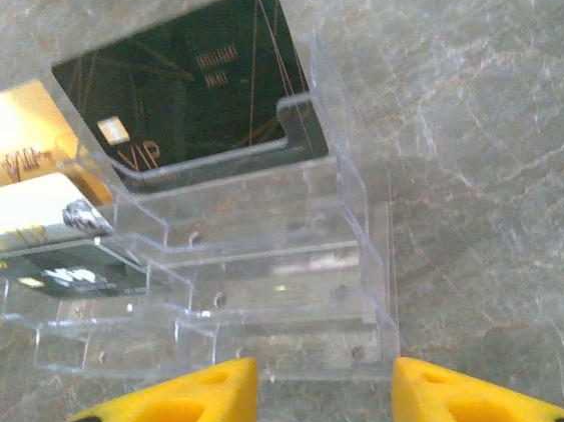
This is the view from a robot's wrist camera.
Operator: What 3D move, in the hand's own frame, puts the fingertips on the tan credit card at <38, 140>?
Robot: left: 12.0 cm, up: 3.5 cm, forward: 9.3 cm
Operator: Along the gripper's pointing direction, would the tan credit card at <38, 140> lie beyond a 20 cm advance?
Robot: no
